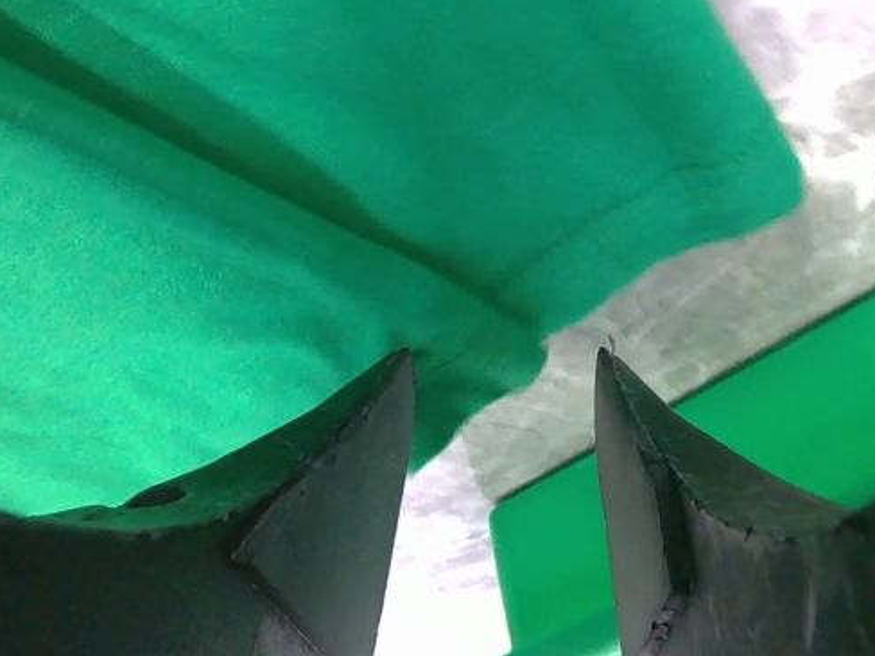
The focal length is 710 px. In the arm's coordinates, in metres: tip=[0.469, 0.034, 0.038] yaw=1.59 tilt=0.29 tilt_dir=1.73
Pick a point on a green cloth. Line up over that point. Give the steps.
Green cloth: at (291, 117)
Going straight down, the gripper lands at: (487, 324)
Gap right in the image ~ -0.029 m
Gap up in the image ~ 0.056 m
Image right, in the arm's axes = (cos(yaw), sin(yaw)) = (cos(1.59), sin(1.59)) = (-0.019, 1.000)
Image up, in the arm's axes = (-sin(yaw), cos(yaw)) = (-1.000, -0.019)
Move = gap right * image right + gap up * image up = -0.029 * (-0.019, 1.000) + 0.056 * (-1.000, -0.019) = (-0.055, -0.030) m
Goal = tip + move = (0.469, 0.034) + (-0.055, -0.030) = (0.414, 0.004) m
Length of the move = sqrt((-0.055)**2 + (-0.030)**2) = 0.063 m
Lined up before the move (within 0.02 m)? 0.063 >= 0.02, so no
